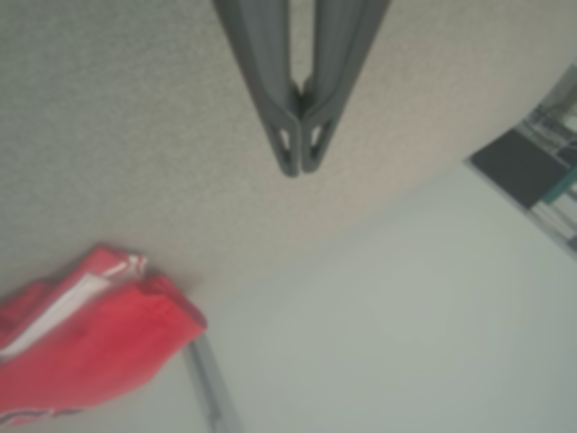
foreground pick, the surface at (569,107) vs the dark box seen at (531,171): The dark box seen at (531,171)
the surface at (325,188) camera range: 35 centimetres
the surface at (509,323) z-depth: 72 centimetres
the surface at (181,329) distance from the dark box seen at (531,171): 188 centimetres
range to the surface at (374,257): 82 centimetres
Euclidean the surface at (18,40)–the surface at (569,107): 303 centimetres
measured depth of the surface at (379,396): 67 centimetres
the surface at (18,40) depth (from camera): 14 centimetres
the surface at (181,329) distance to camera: 32 centimetres
